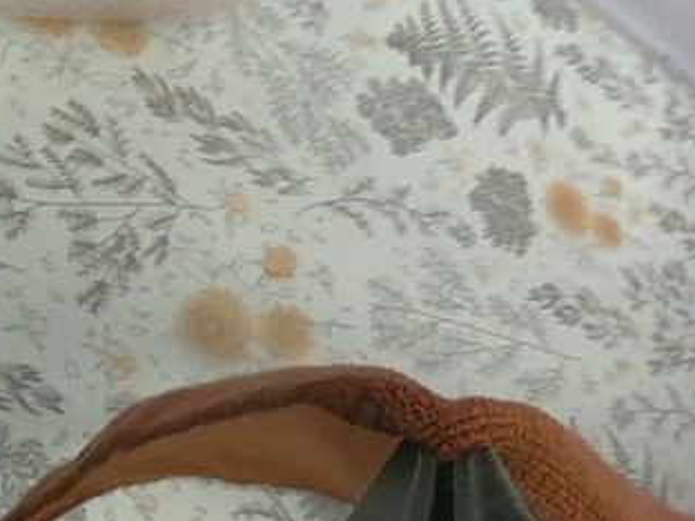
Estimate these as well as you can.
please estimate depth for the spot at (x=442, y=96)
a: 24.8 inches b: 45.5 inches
a
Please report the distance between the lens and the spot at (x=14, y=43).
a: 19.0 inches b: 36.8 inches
a
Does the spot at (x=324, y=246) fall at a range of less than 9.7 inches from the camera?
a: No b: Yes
a
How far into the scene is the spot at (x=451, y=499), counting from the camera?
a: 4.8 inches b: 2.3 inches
a
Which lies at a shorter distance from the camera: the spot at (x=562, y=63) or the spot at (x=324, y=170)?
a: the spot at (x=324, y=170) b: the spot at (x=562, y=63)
a
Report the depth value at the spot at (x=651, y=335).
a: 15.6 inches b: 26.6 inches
b
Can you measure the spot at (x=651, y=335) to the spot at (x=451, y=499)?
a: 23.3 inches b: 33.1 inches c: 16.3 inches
a
